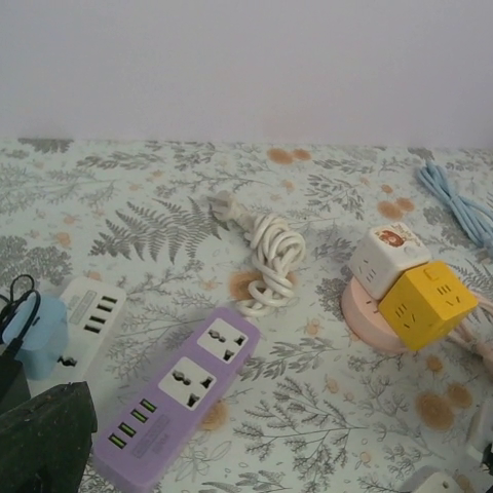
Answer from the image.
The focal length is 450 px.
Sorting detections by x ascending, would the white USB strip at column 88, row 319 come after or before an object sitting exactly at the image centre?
before

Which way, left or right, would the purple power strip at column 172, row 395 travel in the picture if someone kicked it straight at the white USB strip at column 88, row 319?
left

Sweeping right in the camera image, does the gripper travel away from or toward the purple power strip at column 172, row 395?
away from

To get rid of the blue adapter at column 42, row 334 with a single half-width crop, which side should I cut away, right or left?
left

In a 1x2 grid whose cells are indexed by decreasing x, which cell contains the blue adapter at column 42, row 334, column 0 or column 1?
column 1

